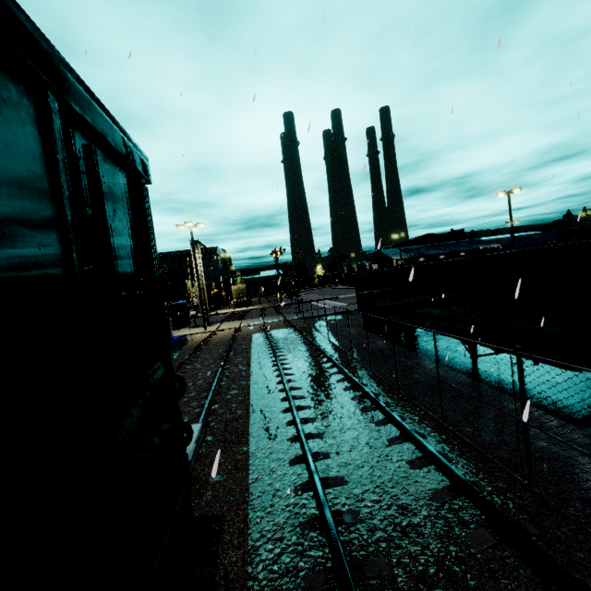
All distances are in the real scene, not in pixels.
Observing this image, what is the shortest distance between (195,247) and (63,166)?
98.1 feet

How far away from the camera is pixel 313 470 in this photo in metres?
4.98

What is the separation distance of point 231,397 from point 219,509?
4865 mm

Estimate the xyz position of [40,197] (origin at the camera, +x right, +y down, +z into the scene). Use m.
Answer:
(-1.30, -0.50, 1.51)

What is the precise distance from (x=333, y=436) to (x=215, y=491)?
8.45 ft

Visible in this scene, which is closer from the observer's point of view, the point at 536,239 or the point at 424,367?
the point at 424,367

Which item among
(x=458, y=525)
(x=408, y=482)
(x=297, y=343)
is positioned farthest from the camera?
(x=297, y=343)

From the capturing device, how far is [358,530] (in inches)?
156

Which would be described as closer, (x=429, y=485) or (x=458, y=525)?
(x=458, y=525)

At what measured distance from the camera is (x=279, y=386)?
991cm

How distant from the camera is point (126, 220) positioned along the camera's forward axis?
8.36 ft

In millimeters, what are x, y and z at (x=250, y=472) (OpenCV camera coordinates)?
(-862, 3404, 5688)

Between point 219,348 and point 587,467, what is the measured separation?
1598 centimetres

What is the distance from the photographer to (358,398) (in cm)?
808

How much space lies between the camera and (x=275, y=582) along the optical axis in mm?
3496

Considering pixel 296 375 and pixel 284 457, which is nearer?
pixel 284 457

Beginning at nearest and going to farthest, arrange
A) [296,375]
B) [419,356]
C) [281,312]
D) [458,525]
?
[458,525]
[296,375]
[419,356]
[281,312]

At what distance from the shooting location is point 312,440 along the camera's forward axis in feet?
20.8

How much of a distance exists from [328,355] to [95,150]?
1107 cm

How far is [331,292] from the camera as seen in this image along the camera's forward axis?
73.5 metres

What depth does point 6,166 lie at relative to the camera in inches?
52.1

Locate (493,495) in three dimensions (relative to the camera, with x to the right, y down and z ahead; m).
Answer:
(2.85, 2.88, 4.25)

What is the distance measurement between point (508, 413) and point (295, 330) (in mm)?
16228
